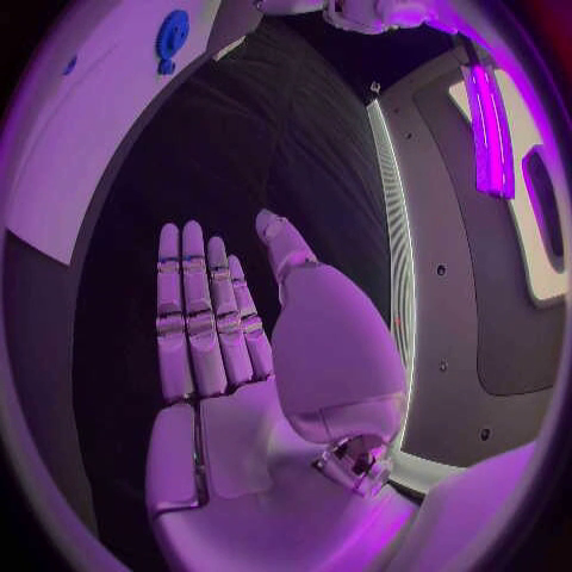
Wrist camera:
The range from the camera to the spot at x=399, y=162 is 4.7 feet.
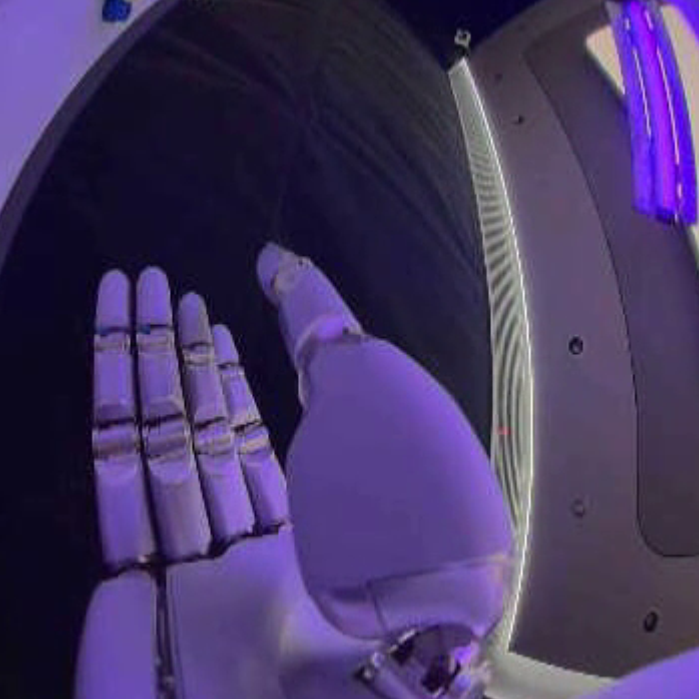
The range from the camera to the spot at x=409, y=145 is 4.0 feet.
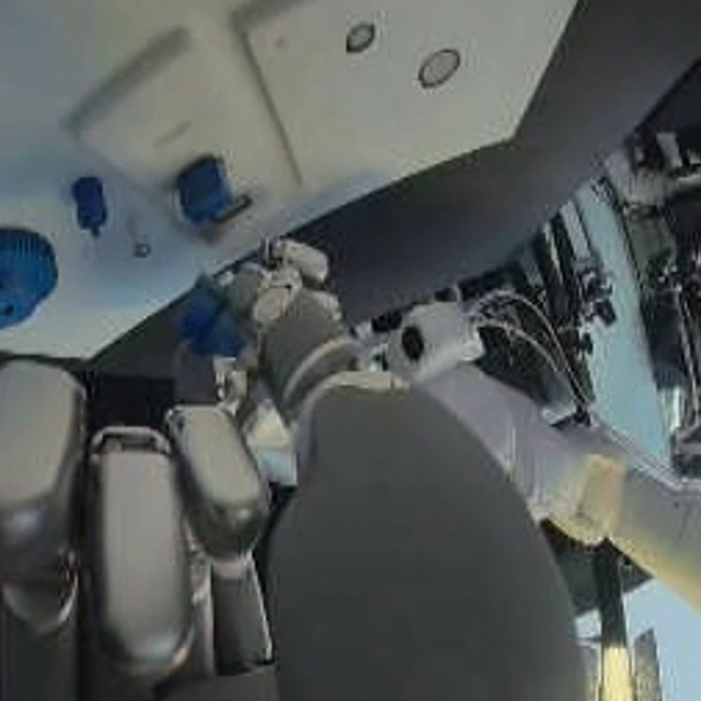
The range from the camera to the spot at x=48, y=236 is 0.5 feet.
